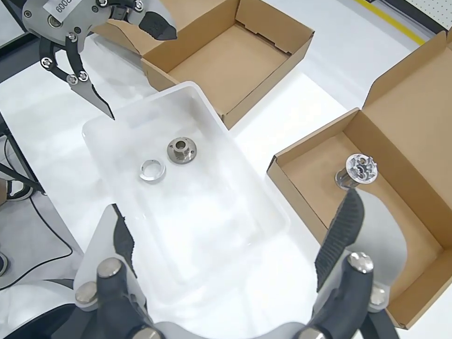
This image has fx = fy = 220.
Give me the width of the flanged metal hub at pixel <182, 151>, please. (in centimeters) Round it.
The estimated width of the flanged metal hub at pixel <182, 151> is 6 centimeters.
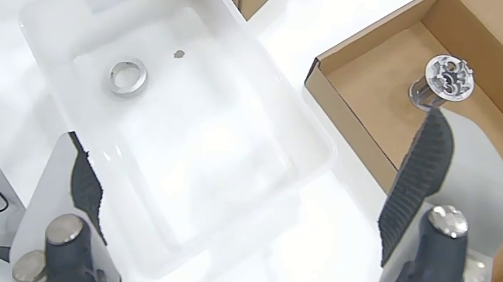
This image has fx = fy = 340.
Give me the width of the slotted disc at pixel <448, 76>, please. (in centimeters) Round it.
The estimated width of the slotted disc at pixel <448, 76> is 5 centimeters.
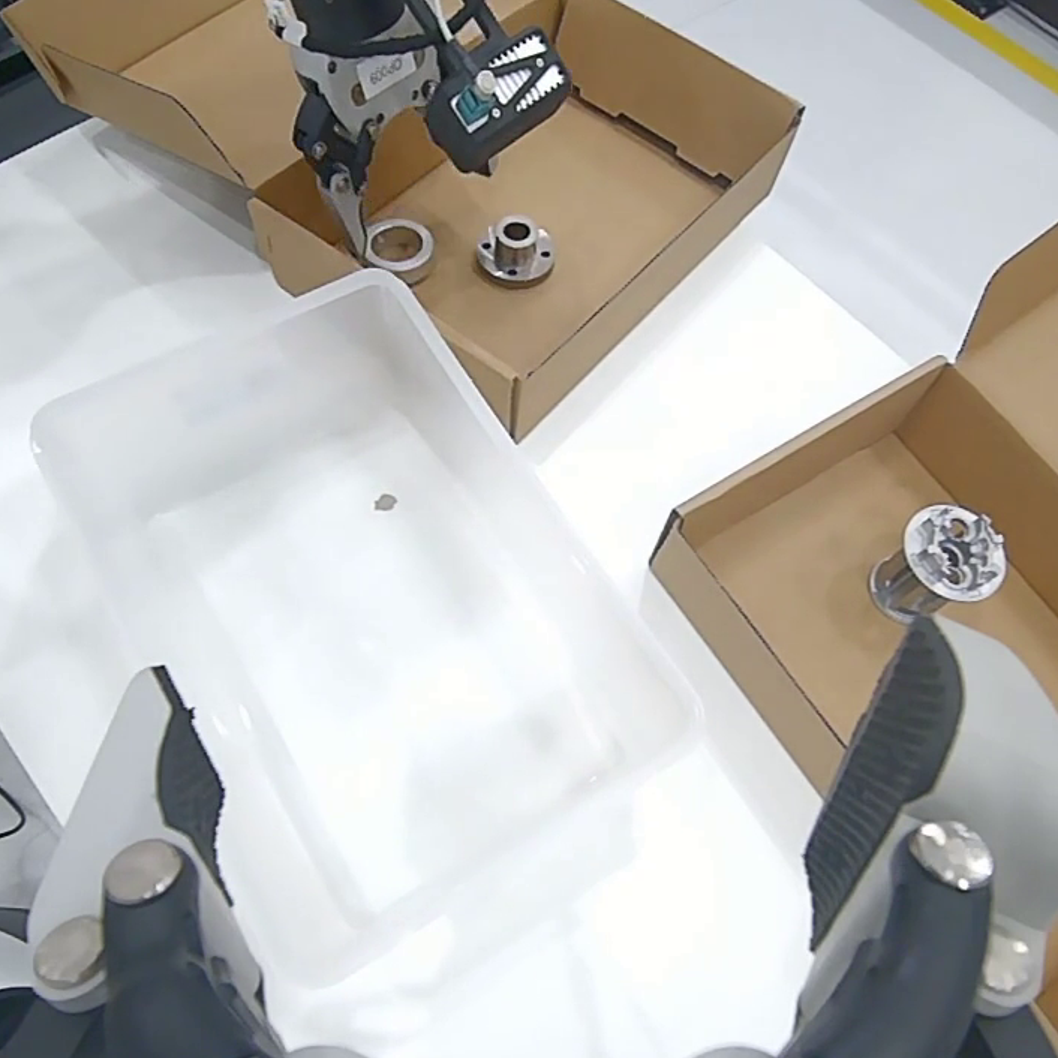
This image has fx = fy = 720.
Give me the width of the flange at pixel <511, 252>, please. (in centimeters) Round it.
The estimated width of the flange at pixel <511, 252> is 5 centimeters.
